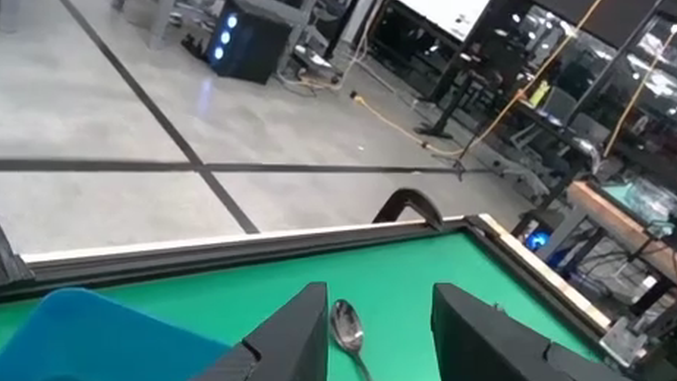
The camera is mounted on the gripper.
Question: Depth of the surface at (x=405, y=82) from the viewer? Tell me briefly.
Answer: Roughly 5.38 metres from the viewpoint.

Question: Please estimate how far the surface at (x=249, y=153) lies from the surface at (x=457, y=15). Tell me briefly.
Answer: approx 3.40 metres

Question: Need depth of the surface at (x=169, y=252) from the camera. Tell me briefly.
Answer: Depth: 0.42 metres.

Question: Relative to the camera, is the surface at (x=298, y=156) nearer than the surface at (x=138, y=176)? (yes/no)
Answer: no

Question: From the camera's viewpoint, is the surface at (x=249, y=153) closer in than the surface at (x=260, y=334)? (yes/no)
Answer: no

